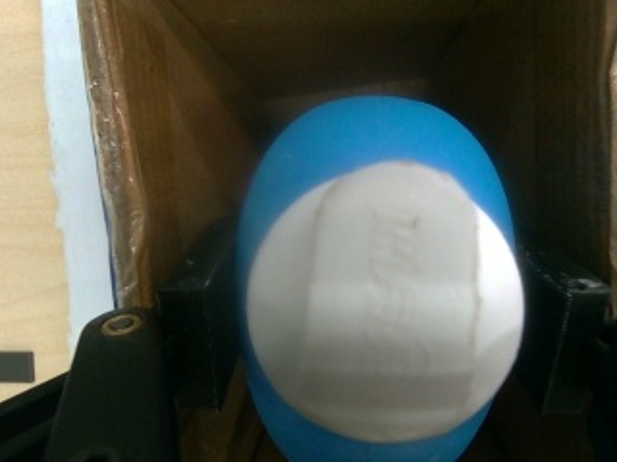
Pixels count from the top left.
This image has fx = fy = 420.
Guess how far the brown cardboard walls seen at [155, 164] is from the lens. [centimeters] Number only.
10.6
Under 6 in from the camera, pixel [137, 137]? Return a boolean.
True
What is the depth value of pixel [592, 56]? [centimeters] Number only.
9.2
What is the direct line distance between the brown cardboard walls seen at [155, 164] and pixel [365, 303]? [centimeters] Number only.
6.8
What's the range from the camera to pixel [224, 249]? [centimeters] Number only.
8.8
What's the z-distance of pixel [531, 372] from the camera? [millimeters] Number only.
81
